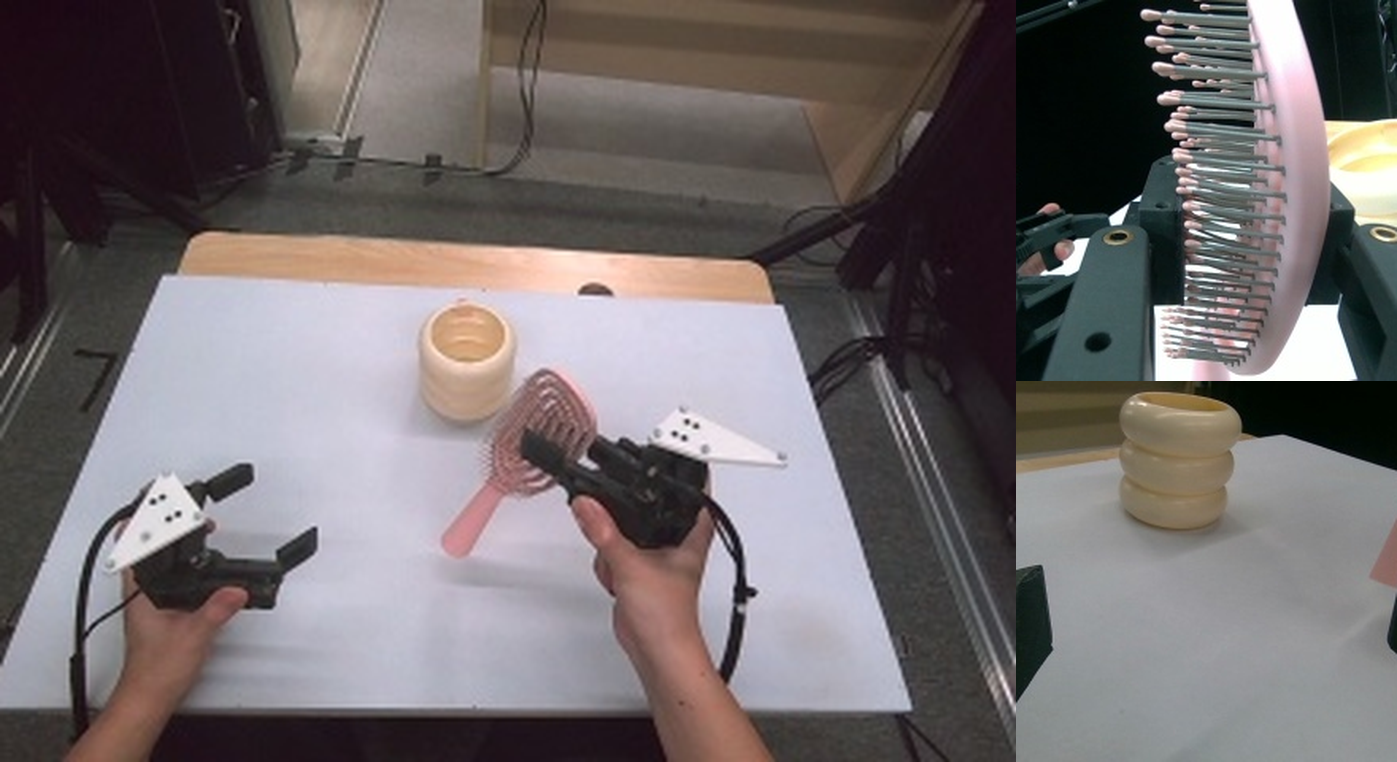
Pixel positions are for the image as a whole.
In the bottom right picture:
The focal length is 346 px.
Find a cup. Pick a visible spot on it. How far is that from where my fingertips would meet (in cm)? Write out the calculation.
Where the fingertips would meet: at (1213, 577), depth ≈ 11.2 cm
Cup: at (1180, 458), depth ≈ 27.3 cm
Ahead = object depth - fingertip depth = 27.3 - 11.2 = 16.1 cm
Right of the fingertips ≈ -1.2 cm
Down from the fingertips ≈ -9.2 cm
Total distance = √(ahead² + right² + down²) = √(16.1² + (-1.2)² + (-9.2)²) = 18.6 cm
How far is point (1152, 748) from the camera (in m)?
0.150
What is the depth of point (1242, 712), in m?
0.169
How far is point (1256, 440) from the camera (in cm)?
60.4
